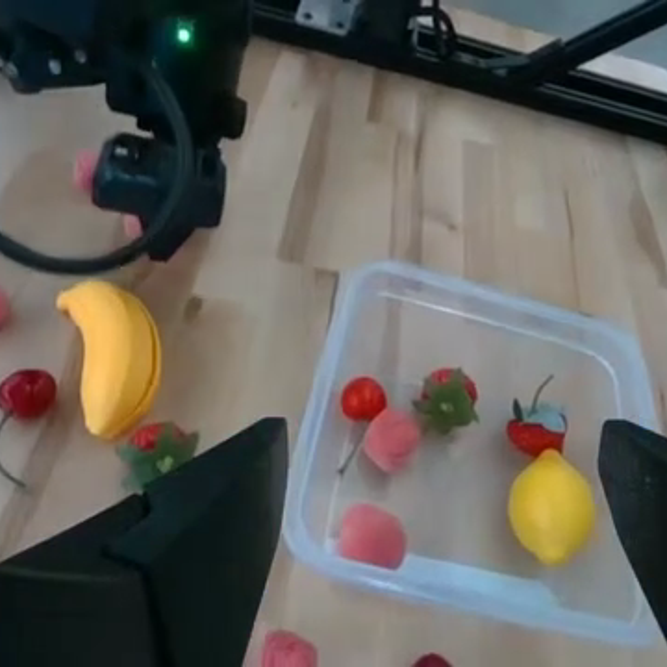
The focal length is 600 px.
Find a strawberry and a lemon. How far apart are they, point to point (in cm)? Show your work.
Strawberry: at (538, 428), depth ≈ 33.0 cm
Lemon: at (549, 508), depth ≈ 29.1 cm
Gap across the image ≈ 3.3 cm
Depth gap = 33.0 - 29.1 = 3.9 cm
Straight-line distance = sqrt(gap across the image^2 + depth gap^2) = sqrt(3.3^2 + 3.9^2) = 5.1 cm
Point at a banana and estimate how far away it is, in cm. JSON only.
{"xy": [110, 314], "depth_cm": 30.8}
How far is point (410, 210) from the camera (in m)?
0.459
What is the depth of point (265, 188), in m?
0.435
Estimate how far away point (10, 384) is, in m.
0.281
